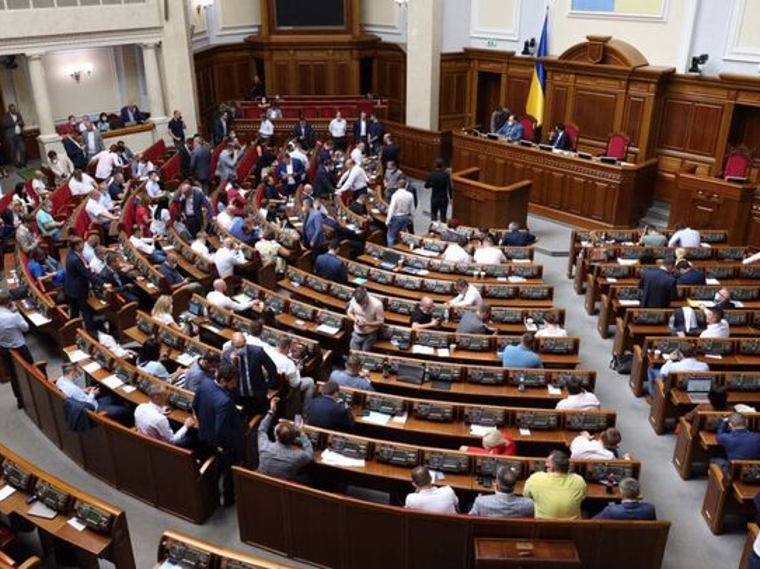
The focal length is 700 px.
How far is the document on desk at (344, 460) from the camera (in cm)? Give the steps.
Endpoints: (320, 454), (364, 466)
True size ≈ 41.0 cm
Apparent size = sqrt((364 - 320)^2 + (466 - 454)^2) = 46 px
Depth = focal length * true size / apparent size = 700 * 41.0 / 46 = 623.9 cm
